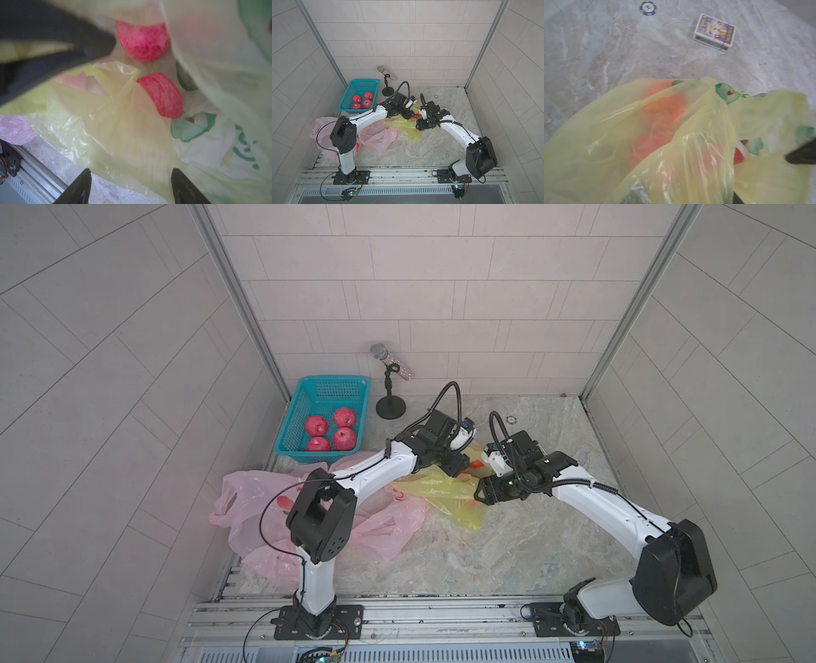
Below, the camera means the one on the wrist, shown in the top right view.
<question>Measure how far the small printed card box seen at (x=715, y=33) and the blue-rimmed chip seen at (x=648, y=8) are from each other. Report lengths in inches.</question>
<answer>around 6.6 in</answer>
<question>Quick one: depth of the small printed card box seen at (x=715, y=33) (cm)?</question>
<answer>around 28.6 cm</answer>
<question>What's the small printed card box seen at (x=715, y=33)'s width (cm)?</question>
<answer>around 9.1 cm</answer>
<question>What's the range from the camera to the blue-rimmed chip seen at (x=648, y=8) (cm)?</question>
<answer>around 28.9 cm</answer>
